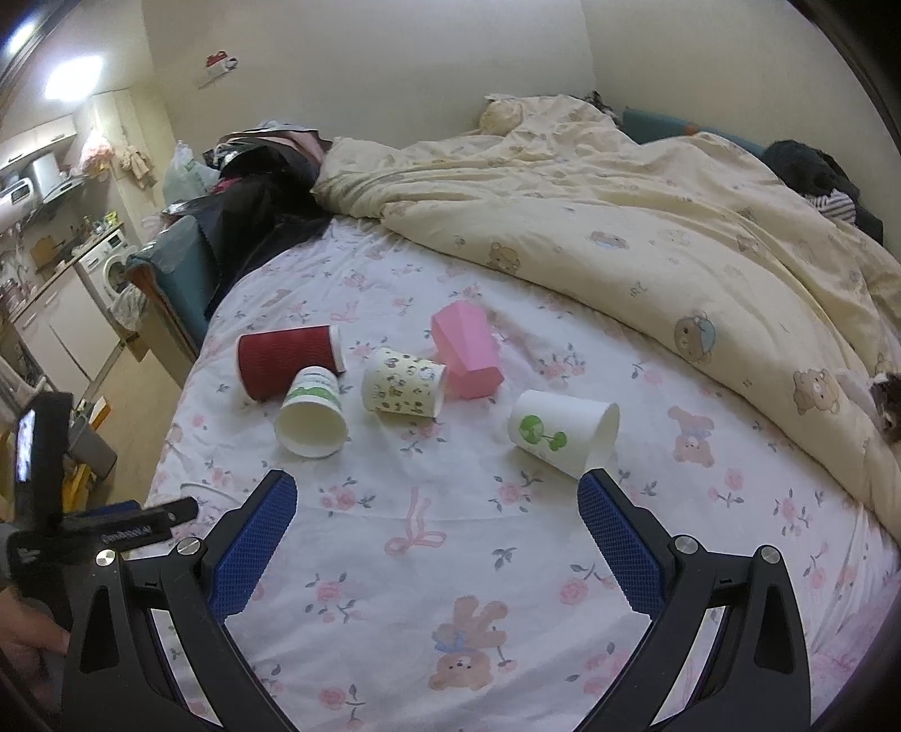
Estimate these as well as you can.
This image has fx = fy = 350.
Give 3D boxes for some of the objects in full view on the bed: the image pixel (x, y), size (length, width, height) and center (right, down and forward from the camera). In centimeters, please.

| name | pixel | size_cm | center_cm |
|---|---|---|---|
| white paper cup | [576, 436] | [9.1, 6.0, 7.0] | [9.1, 5.9, 27.1] |
| white paper cup | [310, 422] | [8.4, 6.4, 6.4] | [-12.9, 4.6, 32.7] |
| white paper cup | [394, 382] | [7.6, 4.5, 6.0] | [-4.1, 2.6, 33.6] |
| pink plastic cup | [462, 335] | [8.9, 5.8, 5.4] | [1.7, -1.4, 37.1] |

